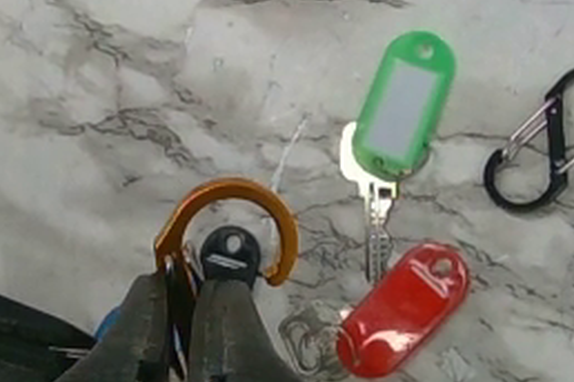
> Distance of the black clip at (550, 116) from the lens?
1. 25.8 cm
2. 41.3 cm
1
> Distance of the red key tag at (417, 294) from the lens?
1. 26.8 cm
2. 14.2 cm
1
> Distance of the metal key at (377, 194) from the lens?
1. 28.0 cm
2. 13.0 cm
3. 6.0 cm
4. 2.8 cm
1
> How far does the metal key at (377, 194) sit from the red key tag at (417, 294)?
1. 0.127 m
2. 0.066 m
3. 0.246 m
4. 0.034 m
4
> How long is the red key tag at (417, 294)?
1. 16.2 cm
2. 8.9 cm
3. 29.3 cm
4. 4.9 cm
4
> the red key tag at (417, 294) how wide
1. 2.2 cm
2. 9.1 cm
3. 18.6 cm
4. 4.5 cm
1
